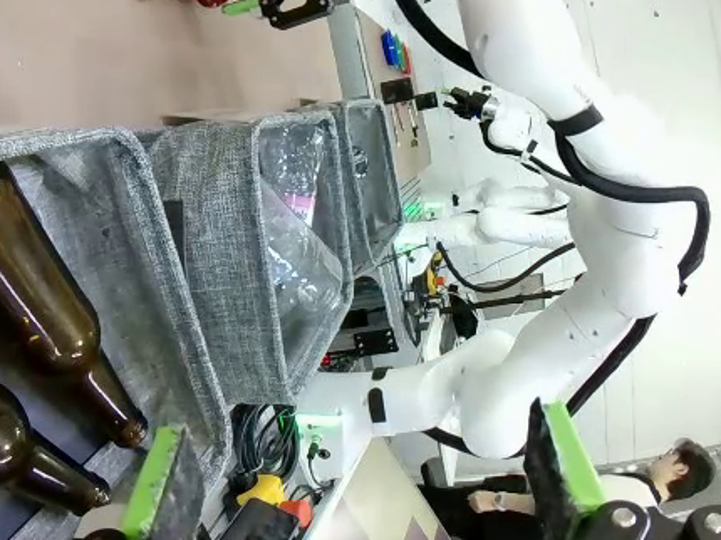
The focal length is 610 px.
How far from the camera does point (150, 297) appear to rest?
0.369 metres

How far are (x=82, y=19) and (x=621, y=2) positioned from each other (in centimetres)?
324.0

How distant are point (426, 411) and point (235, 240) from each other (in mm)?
626

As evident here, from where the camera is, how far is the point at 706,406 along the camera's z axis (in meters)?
3.585

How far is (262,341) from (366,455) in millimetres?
810

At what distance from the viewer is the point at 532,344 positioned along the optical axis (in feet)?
2.721

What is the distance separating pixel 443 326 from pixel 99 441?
7.771 feet

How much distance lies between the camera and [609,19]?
293.8cm

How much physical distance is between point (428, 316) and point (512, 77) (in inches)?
74.00

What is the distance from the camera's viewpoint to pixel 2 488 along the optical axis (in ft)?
0.889

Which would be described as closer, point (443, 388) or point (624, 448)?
point (443, 388)

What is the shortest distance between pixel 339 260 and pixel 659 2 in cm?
307.6

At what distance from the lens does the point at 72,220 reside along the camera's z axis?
1.151ft

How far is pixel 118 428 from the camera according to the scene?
33.3 centimetres

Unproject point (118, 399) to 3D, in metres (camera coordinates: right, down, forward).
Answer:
(-0.139, 0.075, 0.326)

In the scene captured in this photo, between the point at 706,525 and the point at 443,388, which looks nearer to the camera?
the point at 706,525

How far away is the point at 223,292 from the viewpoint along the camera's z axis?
0.418 m

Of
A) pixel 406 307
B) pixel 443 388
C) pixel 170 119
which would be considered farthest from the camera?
pixel 406 307

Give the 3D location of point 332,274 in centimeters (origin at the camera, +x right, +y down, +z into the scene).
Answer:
(-3.1, 0.5, 67.6)

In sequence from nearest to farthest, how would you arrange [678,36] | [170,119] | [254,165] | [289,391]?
[254,165] → [289,391] → [170,119] → [678,36]

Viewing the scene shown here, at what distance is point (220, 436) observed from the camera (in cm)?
38.0

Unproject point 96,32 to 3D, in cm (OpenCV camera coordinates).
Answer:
(-20.2, -18.2, 41.2)

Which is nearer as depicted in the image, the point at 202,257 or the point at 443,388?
the point at 202,257
